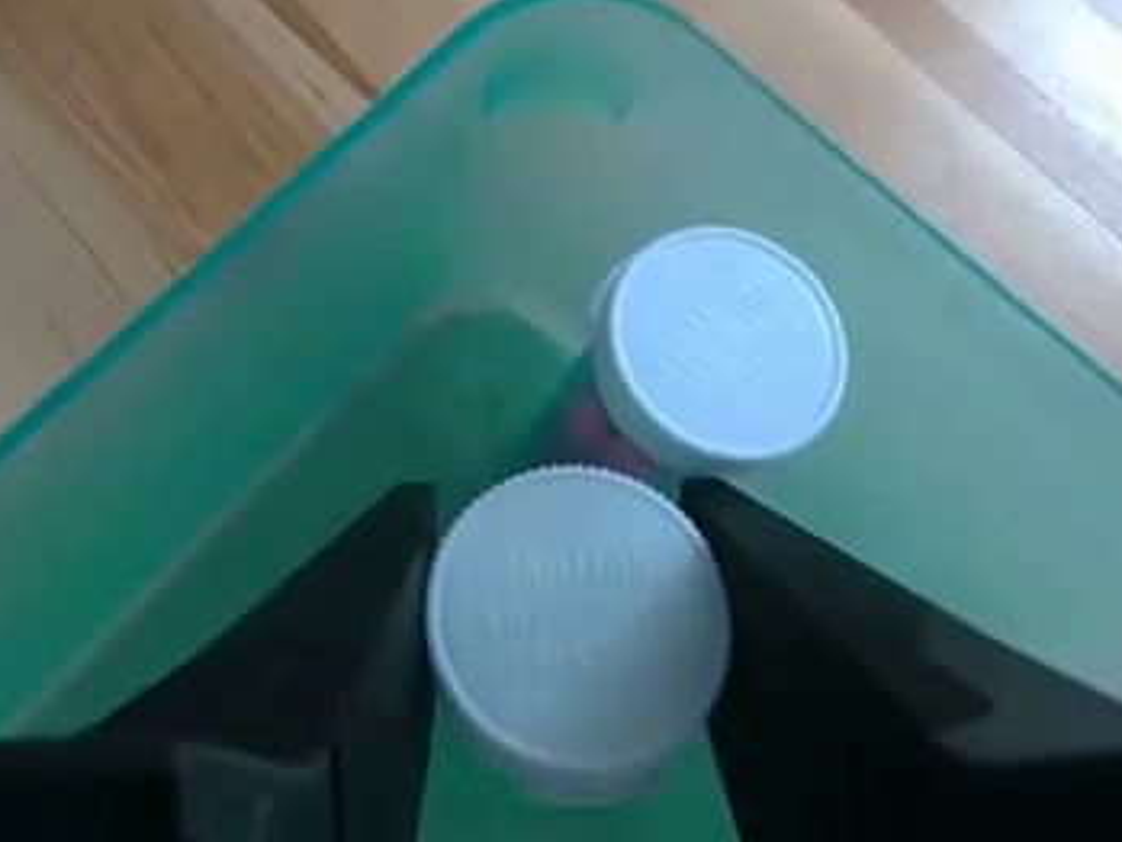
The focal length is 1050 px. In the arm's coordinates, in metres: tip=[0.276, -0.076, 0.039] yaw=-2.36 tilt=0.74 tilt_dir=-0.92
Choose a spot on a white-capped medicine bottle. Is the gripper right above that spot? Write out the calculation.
White-capped medicine bottle: at (577, 628)
Spot straight below the gripper: (577, 524)
Error right in the image ≈ -0.005 m
Error up in the image ≈ -0.012 m
Image right, in the arm's axes = (cos(yaw), sin(yaw)) = (cos(-2.36), sin(-2.36)) = (-0.710, -0.704)
Image up, in the arm's axes = (-sin(yaw), cos(yaw)) = (0.704, -0.710)
Move = error right × image right + error up × image up = -0.005 × (-0.710, -0.704) + (-0.012) × (0.704, -0.710) = (-0.005, 0.012) m
New position = tip + move = (0.276, -0.076) + (-0.005, 0.012) = (0.271, -0.064) m
Length of the move = √((-0.005)² + 0.012²) = 0.013 m
Lined up (within 0.02 m)? 0.013 < 0.02, so yes
